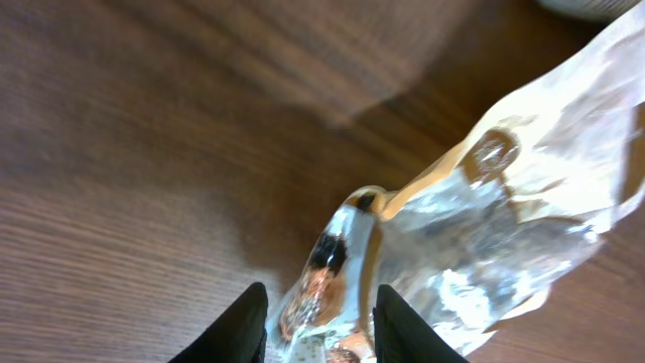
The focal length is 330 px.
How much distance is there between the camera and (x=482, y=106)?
5.78 inches

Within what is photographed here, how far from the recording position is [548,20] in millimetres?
146

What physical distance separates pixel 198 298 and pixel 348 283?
0.059m

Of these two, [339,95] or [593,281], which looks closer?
[339,95]

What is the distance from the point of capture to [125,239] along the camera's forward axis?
0.362ft

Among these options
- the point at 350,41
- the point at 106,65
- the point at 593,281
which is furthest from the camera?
the point at 593,281

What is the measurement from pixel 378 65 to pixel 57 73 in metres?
0.102

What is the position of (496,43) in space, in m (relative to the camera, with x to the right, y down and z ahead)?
(0.076, -0.059, 0.140)

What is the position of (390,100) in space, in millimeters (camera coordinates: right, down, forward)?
(28, -32, 130)

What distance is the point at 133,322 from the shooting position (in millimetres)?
120

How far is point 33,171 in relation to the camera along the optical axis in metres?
0.096

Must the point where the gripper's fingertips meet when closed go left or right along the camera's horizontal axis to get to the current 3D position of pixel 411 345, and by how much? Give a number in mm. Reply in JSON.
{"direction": "right", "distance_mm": 17}

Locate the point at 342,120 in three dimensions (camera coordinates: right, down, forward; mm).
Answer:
(9, -23, 125)

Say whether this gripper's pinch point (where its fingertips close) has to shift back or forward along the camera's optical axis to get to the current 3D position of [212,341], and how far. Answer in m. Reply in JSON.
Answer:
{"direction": "back", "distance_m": 0.034}

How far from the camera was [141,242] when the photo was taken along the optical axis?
11.2 cm

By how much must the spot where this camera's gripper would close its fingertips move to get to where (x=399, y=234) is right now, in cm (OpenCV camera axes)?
(3.3, -1.3, 3.8)

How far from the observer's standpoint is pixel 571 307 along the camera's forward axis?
22.6cm

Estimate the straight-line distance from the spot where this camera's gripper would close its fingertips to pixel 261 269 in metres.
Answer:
0.044

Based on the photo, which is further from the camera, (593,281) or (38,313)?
(593,281)

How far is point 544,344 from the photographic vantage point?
8.97 inches

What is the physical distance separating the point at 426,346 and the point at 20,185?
11.7 cm

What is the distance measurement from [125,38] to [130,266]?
7.5 cm

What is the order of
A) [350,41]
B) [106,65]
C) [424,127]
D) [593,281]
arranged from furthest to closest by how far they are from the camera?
[593,281] → [424,127] → [350,41] → [106,65]

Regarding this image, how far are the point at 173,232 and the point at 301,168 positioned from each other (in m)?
0.051

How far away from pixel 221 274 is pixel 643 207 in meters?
0.273

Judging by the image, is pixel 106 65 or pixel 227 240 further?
pixel 227 240

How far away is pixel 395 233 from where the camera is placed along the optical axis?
13.1 centimetres
